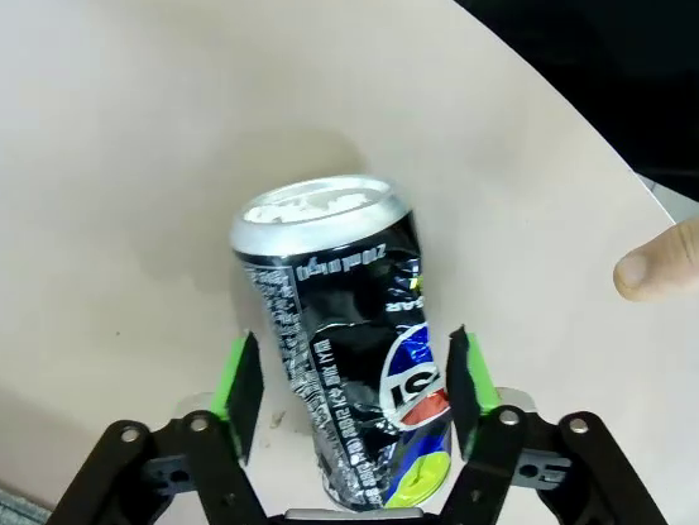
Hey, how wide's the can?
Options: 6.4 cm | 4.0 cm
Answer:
4.0 cm
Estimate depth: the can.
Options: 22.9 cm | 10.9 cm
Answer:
10.9 cm
